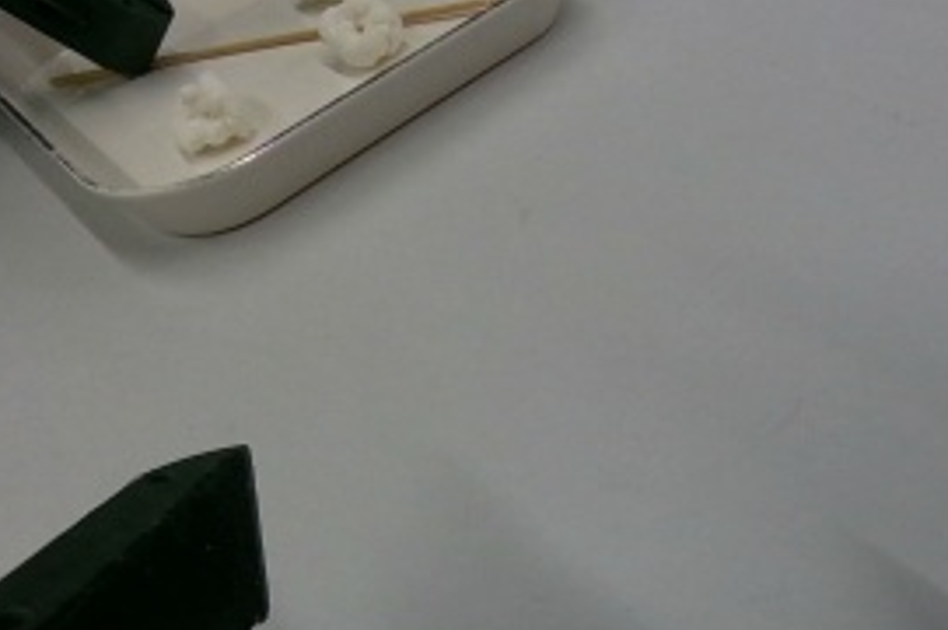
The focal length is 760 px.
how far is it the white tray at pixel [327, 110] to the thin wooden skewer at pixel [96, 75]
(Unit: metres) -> 0.12 m.
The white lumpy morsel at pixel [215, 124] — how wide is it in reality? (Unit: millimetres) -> 18 mm.
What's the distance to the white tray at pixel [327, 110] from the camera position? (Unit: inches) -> 7 in.
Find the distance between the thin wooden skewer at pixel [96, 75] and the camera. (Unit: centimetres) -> 24 cm.
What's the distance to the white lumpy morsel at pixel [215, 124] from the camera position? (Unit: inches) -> 8 in.
